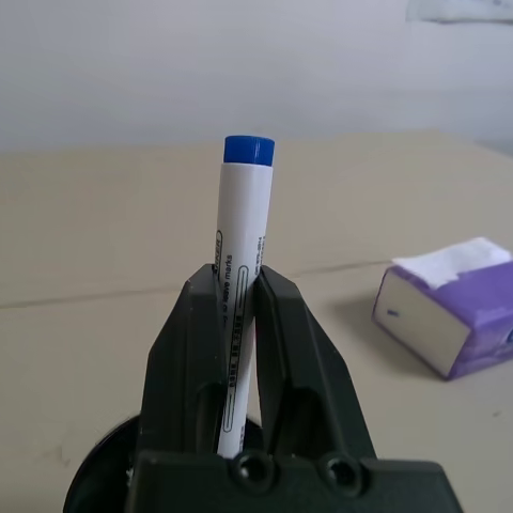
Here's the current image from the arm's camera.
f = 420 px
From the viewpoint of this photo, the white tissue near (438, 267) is 14 inches away.
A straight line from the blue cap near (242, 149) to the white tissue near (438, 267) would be 13 inches long.
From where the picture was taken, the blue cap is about 5 inches away.
